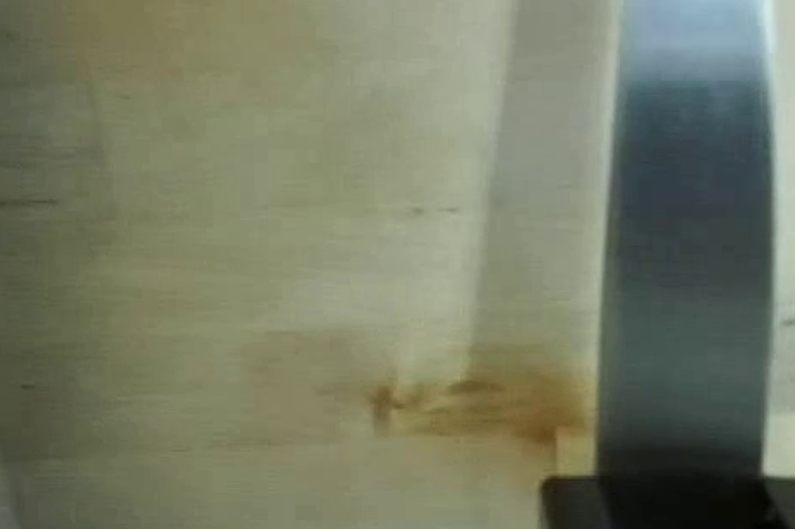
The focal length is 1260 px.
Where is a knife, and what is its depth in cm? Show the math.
Location: (685, 182)
Edge pixels: (605, 252), (775, 259)
Size in pixels = √((775 − 605)² + (259 − 252)²) = 170 px
Physical size ≈ 2.0 cm
Depth = focal length × physical size / size in pixels = 1260 × 2.0 / 170 = 14.8 cm
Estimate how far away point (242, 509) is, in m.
0.247
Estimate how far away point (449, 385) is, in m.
0.235
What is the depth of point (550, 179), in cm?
21.6
